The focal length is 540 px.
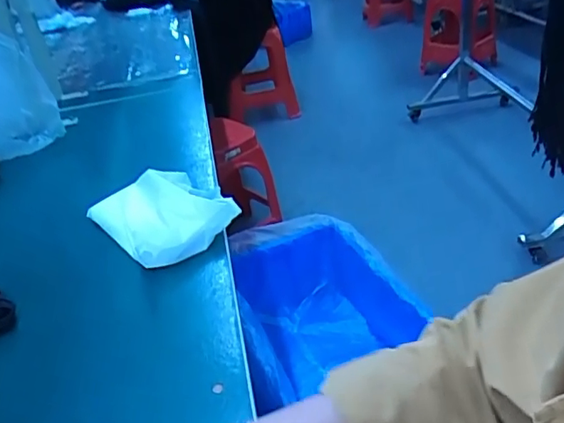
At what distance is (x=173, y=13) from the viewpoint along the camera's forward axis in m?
1.525

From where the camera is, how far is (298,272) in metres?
1.576

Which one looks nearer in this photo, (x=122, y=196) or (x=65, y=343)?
(x=65, y=343)

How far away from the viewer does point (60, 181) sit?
96.1 cm

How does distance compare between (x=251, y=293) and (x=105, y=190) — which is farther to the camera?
(x=251, y=293)

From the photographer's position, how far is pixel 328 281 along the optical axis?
1.591 metres

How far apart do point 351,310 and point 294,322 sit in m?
0.173

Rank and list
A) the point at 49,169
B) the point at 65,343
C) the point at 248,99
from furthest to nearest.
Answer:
the point at 248,99
the point at 49,169
the point at 65,343

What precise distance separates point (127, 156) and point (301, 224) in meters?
0.708

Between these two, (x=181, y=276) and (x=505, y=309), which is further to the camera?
(x=181, y=276)

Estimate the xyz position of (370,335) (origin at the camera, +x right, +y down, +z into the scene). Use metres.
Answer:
(0.261, 0.366, 1.586)

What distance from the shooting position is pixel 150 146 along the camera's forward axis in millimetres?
957

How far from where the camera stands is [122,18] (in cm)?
164.5

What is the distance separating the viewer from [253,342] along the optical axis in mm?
1158

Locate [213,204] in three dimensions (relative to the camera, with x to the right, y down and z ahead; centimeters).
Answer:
(-8.7, -0.9, 68.0)

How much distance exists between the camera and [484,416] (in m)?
0.348

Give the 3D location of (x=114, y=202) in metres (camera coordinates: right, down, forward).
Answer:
(-0.224, -0.012, 0.720)

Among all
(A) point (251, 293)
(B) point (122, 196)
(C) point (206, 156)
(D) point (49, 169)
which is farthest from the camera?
(A) point (251, 293)

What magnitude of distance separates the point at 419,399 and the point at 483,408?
4.5 cm

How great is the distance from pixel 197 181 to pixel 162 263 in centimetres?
21.3

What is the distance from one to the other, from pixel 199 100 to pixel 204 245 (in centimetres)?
40.2

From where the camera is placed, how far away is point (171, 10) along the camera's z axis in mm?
1526

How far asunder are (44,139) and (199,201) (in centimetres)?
43.3
